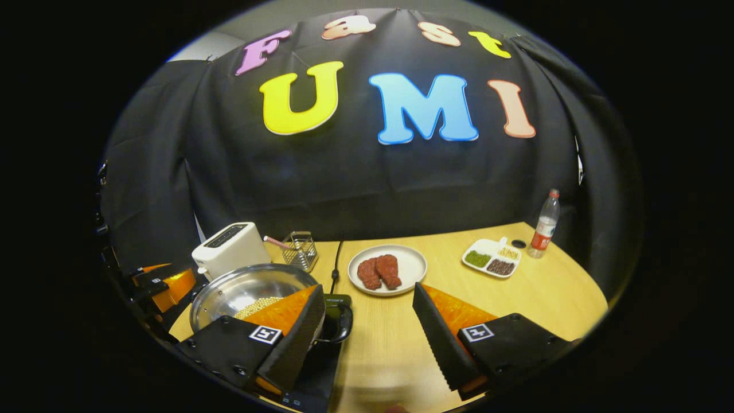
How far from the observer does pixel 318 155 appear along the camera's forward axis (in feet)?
1.906

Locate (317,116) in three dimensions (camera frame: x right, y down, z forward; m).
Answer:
(-0.167, -0.356, 0.522)

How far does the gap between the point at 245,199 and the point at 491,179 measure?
977 mm

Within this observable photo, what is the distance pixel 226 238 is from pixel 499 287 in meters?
0.684

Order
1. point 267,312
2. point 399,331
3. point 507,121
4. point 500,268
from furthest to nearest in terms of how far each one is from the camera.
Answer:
1. point 507,121
2. point 500,268
3. point 399,331
4. point 267,312

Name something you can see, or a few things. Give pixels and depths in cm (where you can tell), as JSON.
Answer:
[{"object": "power cord", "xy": [337, 261]}, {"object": "divided dish", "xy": [492, 260], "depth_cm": 40.7}, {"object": "bottle", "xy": [545, 223]}, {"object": "plate", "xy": [413, 261], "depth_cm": 47.9}, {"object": "pot", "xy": [241, 289]}, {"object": "black induction cooktop", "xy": [321, 373]}]

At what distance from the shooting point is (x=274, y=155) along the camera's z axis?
0.583 metres

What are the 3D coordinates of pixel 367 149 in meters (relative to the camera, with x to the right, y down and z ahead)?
(-0.002, -0.223, 0.568)

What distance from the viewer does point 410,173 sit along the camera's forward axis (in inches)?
23.18

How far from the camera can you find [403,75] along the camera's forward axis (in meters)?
0.456

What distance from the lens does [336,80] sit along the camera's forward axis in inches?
18.80

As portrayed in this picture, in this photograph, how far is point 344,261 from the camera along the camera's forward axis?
531 mm

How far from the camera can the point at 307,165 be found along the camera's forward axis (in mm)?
595

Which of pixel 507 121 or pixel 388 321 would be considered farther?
pixel 507 121

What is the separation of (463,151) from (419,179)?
20.0cm

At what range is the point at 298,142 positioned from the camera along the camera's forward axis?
564mm

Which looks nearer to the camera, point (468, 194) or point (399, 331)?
point (399, 331)

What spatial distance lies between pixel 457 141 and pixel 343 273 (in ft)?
1.955
